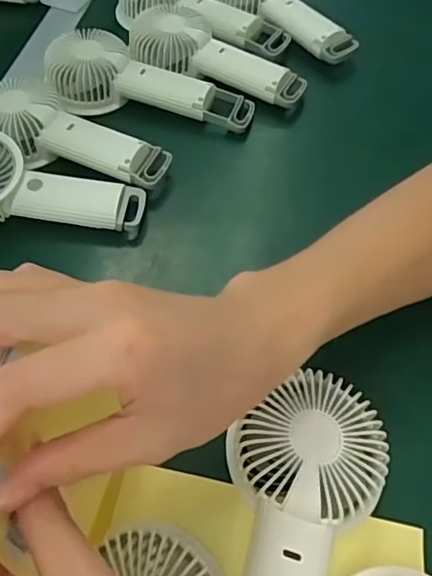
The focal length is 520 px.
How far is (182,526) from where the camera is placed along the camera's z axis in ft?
1.01

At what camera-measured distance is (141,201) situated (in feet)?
1.35

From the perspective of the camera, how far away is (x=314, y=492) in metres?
0.29

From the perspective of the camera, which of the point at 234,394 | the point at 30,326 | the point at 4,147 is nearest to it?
the point at 30,326

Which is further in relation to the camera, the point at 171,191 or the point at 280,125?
the point at 280,125

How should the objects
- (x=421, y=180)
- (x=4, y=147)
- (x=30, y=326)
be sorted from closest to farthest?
(x=30, y=326)
(x=421, y=180)
(x=4, y=147)

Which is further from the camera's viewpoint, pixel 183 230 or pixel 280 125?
pixel 280 125

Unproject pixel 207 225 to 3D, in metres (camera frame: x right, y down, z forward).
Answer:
(-0.007, -0.051, 0.421)

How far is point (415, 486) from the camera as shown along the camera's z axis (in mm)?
399

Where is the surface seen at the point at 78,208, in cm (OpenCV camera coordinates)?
(-10.6, -6.1, 39.5)

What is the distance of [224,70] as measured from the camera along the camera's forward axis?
48.1 cm

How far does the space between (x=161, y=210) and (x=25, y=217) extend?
0.356 ft

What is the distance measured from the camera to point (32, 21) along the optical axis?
22.56 inches

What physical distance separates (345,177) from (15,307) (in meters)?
0.34

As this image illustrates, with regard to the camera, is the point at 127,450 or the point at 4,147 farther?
the point at 4,147

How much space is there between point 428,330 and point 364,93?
0.778 ft

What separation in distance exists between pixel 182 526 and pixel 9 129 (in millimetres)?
326

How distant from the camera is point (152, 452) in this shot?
214 mm

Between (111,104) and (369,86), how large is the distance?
253 mm

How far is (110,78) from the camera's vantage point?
0.45 metres

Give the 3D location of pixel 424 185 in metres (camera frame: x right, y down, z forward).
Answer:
(0.125, -0.062, 0.323)

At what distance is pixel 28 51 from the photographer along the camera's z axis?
613 mm

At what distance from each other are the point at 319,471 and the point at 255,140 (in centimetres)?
28.9
